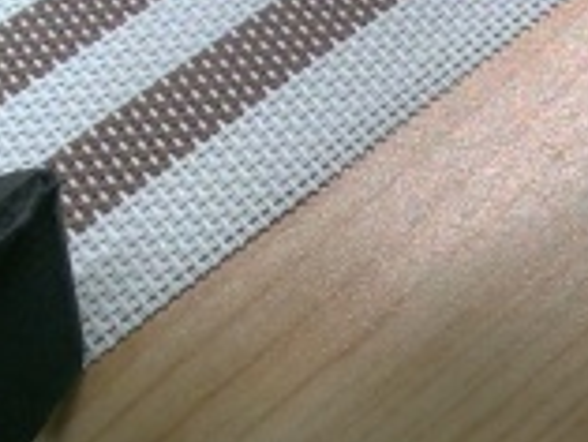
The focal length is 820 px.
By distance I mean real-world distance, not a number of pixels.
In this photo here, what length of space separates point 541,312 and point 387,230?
0.021 metres

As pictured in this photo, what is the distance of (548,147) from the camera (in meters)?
0.102

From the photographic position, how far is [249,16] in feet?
0.379

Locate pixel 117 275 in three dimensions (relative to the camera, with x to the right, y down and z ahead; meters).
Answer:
(-0.021, 0.007, 0.103)

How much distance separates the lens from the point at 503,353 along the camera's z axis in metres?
0.093

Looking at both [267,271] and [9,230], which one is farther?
[267,271]

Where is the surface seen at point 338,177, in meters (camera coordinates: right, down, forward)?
(0.006, -0.006, 0.104)

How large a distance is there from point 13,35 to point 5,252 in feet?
0.174

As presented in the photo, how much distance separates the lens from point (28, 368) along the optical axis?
81mm

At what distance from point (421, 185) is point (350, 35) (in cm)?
2.5

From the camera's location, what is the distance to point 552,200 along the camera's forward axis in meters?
0.099

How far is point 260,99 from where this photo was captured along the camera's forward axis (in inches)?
4.34

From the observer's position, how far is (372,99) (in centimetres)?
10.8

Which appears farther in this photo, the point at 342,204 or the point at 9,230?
the point at 342,204

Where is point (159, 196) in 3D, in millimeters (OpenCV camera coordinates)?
(-16, -3, 107)

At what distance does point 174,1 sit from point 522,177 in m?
0.055

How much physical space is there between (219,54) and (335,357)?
45 millimetres

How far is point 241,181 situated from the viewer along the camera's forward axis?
106 millimetres

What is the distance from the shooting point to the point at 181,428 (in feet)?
0.312

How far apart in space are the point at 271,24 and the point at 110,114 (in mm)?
25
